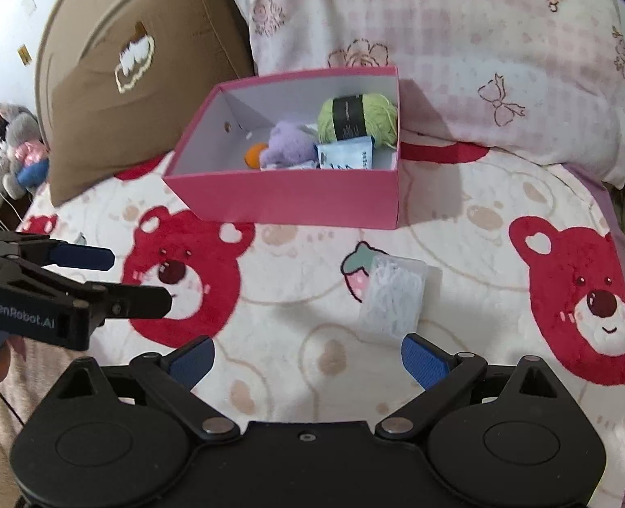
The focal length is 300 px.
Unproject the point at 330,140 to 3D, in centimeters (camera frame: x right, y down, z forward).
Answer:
(2.4, -15.5, 39.7)

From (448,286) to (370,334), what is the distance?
0.099 metres

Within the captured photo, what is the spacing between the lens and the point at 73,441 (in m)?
0.039

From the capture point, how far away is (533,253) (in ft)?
0.947

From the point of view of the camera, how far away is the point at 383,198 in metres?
0.301

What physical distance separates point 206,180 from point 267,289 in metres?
0.144

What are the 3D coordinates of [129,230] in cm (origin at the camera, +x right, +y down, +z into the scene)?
(-31.4, -4.5, 46.1)

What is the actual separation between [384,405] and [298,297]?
0.486 feet

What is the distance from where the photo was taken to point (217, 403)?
0.946 feet

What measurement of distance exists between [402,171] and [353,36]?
0.209 meters

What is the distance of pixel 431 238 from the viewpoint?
333 millimetres

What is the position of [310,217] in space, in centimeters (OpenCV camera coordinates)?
(-0.2, -4.4, 36.2)

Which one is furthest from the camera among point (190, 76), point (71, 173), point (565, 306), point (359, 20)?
point (71, 173)

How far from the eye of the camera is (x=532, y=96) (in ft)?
0.944

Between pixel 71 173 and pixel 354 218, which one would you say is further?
pixel 71 173

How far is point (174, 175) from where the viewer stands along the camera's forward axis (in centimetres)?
35.6

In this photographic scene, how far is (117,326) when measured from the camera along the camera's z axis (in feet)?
1.191

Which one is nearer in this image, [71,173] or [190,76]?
[190,76]

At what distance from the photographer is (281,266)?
1.186 ft

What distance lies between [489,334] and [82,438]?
0.319 metres

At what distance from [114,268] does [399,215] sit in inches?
17.30

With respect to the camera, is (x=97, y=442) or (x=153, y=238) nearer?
(x=97, y=442)

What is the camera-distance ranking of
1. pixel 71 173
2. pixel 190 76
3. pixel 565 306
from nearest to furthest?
pixel 565 306
pixel 190 76
pixel 71 173
